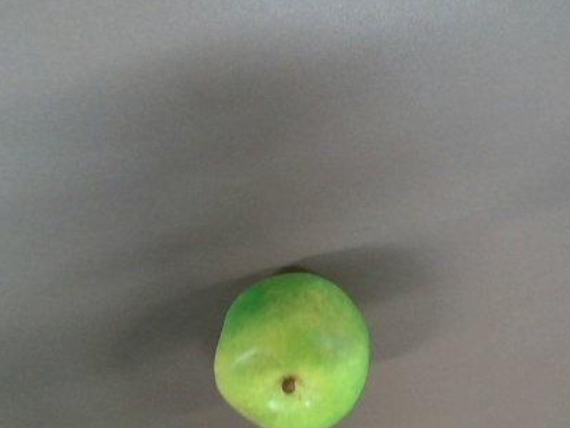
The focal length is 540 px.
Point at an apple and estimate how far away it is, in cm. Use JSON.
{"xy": [295, 351], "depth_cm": 25.6}
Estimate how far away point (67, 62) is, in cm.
25.8
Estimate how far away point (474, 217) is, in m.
0.301
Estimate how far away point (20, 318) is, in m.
0.310
